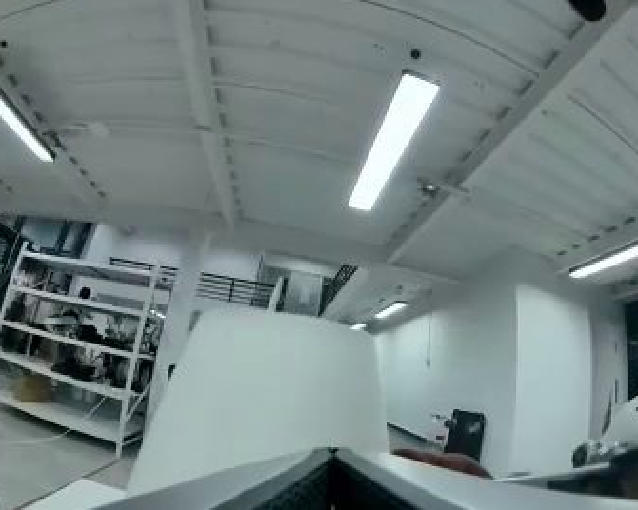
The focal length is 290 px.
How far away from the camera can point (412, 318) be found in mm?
4926

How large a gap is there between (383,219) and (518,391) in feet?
7.76

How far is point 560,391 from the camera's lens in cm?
238.0

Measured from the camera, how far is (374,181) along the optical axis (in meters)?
2.06

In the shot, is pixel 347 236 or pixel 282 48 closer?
pixel 282 48

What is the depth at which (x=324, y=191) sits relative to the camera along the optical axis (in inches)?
117.41

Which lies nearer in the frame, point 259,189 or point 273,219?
point 259,189

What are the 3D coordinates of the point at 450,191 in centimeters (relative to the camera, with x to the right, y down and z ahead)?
(104.5, -53.7, 220.6)

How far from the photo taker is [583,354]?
8.504ft

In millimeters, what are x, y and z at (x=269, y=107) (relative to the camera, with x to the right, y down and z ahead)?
(-374, -1135, 2126)

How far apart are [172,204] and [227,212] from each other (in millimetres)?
943

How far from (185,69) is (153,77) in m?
0.51

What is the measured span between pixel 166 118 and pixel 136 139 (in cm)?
51.0

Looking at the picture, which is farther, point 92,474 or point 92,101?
point 92,101

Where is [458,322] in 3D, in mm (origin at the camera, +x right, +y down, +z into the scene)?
(1936, 893, 3650)

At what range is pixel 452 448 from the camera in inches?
107.75

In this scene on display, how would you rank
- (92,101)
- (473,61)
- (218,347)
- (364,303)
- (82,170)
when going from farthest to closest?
1. (364,303)
2. (82,170)
3. (92,101)
4. (473,61)
5. (218,347)

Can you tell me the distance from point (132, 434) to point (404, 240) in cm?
365.1

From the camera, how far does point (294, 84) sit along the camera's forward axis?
1922 millimetres

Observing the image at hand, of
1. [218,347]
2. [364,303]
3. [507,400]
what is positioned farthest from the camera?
[364,303]

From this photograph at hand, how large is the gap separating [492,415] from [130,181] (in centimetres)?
497.8

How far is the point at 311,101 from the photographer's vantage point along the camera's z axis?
2034 mm

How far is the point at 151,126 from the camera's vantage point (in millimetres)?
2286
